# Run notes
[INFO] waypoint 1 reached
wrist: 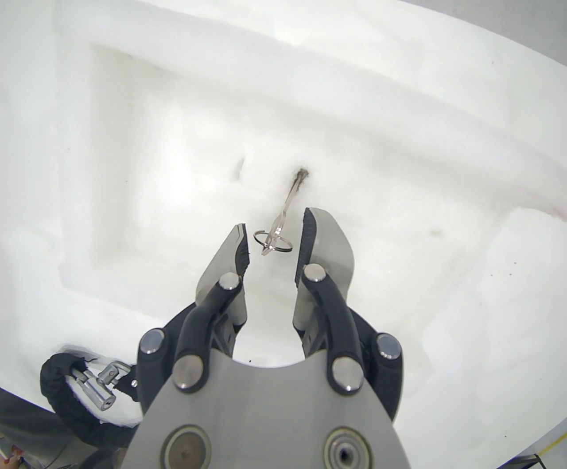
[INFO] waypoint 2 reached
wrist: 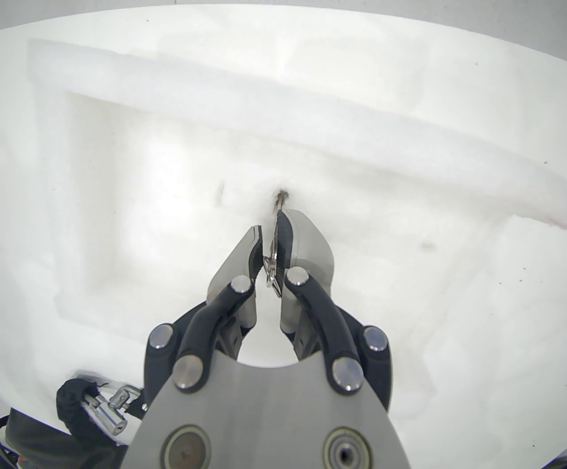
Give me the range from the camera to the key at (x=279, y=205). Approximately 12.7 cm
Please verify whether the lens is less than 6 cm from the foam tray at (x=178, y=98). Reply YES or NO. NO
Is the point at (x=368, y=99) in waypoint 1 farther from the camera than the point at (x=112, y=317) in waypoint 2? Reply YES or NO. NO
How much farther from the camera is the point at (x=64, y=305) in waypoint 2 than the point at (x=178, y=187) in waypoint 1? 6.3 cm
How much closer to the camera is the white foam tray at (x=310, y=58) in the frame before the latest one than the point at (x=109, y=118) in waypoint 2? 2.2 cm
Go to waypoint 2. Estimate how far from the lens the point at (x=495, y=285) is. Approximately 13.9 cm
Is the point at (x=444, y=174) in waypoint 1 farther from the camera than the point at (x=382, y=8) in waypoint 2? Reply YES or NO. YES
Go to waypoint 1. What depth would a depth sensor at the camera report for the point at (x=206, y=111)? Approximately 11.7 cm
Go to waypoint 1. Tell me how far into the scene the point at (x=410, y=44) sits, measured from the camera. Approximately 9.9 cm
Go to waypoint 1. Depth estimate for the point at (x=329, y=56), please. Approximately 10.2 cm
